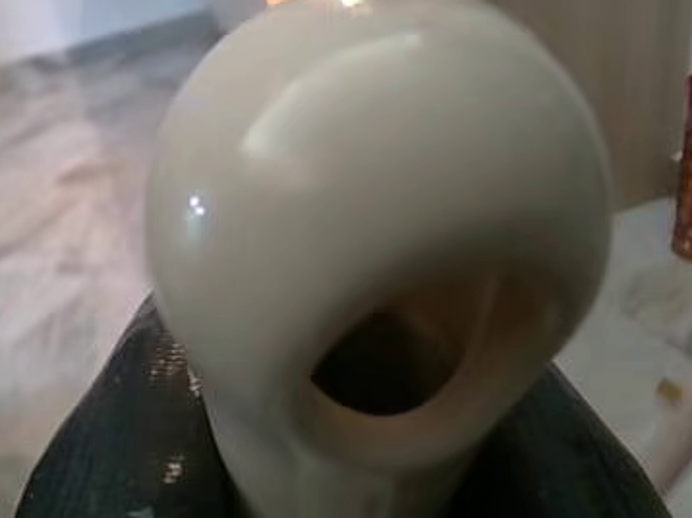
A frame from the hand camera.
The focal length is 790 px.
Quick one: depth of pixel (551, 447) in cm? 6.7 centimeters
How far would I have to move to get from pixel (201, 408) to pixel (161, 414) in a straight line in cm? 0.3 centimeters
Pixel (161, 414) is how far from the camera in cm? 6.2 centimeters
